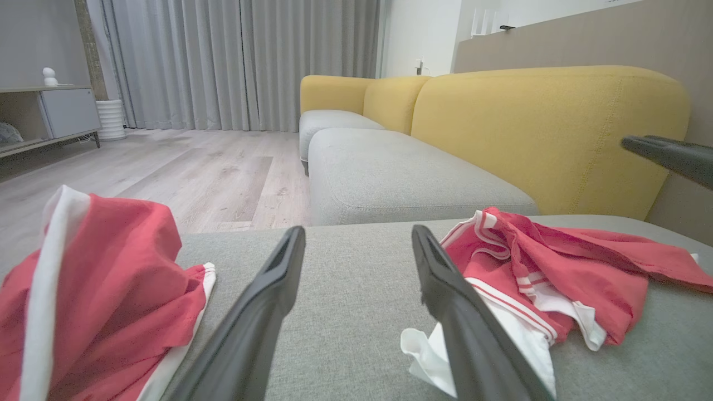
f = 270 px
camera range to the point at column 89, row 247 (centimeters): 17
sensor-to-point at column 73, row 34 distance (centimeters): 222
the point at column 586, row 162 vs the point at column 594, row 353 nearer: point at column 594, row 353
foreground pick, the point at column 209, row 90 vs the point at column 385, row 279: point at column 385, row 279
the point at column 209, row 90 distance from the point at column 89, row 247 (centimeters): 356
